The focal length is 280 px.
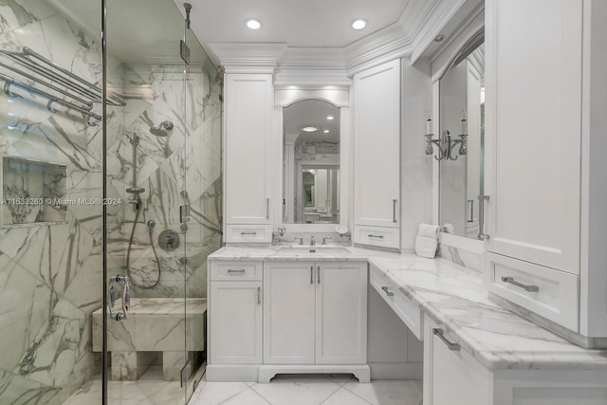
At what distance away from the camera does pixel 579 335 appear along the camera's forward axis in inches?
32.4

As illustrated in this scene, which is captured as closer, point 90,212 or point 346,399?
point 90,212

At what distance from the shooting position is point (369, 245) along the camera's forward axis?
239 cm

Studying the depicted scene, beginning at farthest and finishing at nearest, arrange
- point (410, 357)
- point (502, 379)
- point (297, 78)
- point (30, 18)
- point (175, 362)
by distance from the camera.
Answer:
point (297, 78) > point (410, 357) > point (175, 362) > point (30, 18) > point (502, 379)

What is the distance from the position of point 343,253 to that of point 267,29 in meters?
1.85

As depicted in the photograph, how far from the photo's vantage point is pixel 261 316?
6.89 feet

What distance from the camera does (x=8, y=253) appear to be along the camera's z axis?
1046 millimetres

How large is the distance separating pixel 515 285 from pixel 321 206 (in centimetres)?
179

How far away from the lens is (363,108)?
2.40 metres

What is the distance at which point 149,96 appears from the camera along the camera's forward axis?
5.18 feet

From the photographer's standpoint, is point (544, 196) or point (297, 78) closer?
point (544, 196)

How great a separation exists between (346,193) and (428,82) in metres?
1.13

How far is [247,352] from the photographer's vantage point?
2104mm

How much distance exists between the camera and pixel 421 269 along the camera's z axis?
5.78 ft

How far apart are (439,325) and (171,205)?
1.61 m

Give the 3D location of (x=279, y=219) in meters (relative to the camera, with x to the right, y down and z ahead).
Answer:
(-0.23, 0.16, 2.69)

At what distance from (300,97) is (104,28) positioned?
5.53 ft

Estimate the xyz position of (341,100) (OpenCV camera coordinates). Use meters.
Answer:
(0.36, -0.97, 2.69)

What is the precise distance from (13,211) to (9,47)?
0.58 meters

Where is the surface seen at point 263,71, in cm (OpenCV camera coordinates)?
(-35, -112, 244)

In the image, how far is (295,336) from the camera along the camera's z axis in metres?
2.10

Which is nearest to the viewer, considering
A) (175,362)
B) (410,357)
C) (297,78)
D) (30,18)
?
(30,18)

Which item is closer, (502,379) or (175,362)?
(502,379)
